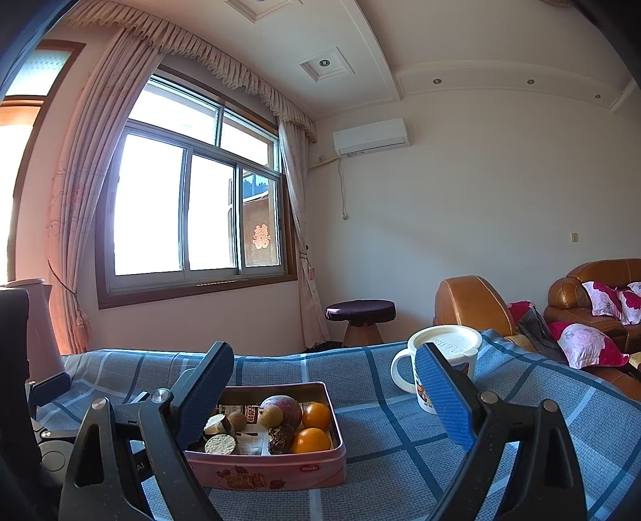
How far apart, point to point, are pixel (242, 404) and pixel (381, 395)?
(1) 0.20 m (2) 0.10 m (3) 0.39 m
(1) 0.20 m
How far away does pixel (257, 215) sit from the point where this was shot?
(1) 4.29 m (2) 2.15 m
(2) 2.15 m
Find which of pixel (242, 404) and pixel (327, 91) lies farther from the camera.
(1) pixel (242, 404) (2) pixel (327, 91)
(2) pixel (327, 91)
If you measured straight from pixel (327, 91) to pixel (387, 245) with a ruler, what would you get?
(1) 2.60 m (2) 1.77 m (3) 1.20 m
(2) 1.77 m
